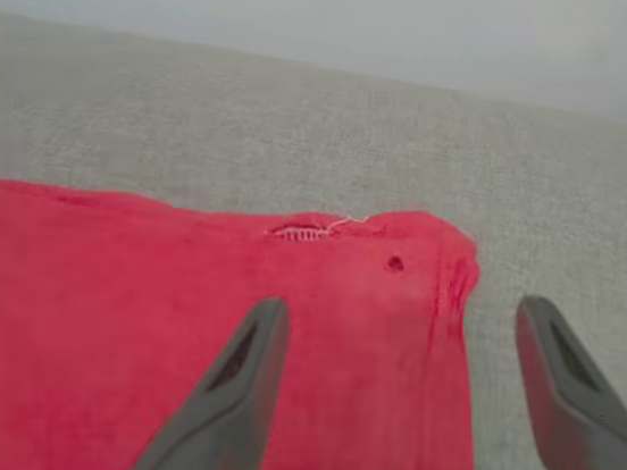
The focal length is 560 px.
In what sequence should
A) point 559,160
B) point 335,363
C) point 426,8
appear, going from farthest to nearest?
point 426,8 > point 559,160 > point 335,363

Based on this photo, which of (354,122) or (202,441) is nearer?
(202,441)

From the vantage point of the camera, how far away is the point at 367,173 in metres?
0.259

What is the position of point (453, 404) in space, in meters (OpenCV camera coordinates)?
(0.046, 0.056, 0.181)

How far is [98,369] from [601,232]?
20.5cm

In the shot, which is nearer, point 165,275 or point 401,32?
point 165,275

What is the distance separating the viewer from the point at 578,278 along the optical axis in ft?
0.717

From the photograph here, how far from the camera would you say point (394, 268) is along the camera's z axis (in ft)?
0.710

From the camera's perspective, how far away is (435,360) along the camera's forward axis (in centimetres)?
19.1

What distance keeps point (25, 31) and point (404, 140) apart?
0.788 feet

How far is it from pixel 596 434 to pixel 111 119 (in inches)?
10.63

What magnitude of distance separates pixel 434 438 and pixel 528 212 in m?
0.116

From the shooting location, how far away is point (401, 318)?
0.201m

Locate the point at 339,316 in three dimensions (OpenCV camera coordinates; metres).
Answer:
(0.009, 0.029, 0.203)

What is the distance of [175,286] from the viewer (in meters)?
0.214

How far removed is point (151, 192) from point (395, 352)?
0.129 m

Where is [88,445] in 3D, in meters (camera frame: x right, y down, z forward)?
(-0.065, 0.061, 0.175)

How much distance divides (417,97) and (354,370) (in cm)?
16.8

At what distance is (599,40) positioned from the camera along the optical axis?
43.5cm

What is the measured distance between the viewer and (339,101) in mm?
296

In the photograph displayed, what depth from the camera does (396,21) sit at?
0.467m

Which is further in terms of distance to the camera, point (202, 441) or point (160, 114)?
point (160, 114)

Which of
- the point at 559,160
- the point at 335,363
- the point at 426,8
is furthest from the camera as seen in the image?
the point at 426,8
